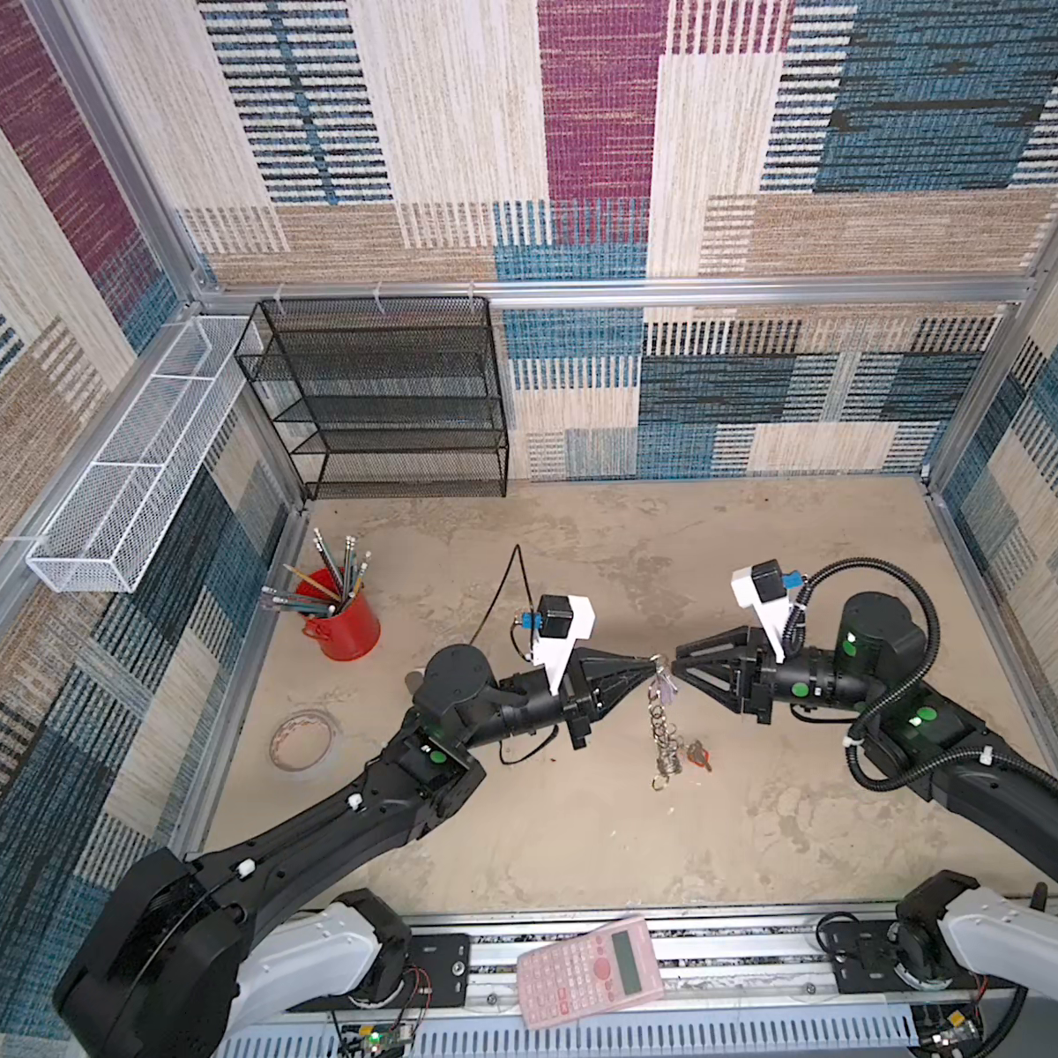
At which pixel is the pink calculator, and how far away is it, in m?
(599, 973), 0.737 m
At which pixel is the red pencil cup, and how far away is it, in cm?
(343, 619), 94.1 cm
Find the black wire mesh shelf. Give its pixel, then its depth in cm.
(370, 398), 111.8 cm
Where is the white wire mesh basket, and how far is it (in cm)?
(96, 541), 71.1 cm
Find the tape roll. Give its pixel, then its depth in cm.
(300, 740), 93.1 cm
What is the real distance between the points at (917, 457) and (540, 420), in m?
0.700
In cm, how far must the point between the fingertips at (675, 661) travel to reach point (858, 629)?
19.1
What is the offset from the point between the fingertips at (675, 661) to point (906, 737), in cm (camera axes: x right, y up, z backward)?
18.3, -4.5, 12.2
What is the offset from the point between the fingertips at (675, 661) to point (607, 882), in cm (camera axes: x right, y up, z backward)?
-6.9, -28.8, -11.7
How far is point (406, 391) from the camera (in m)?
1.110
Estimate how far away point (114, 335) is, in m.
0.802
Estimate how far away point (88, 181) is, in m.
0.768
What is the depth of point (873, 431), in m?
1.195
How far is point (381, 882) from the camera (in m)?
0.816
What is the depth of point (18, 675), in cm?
66.3
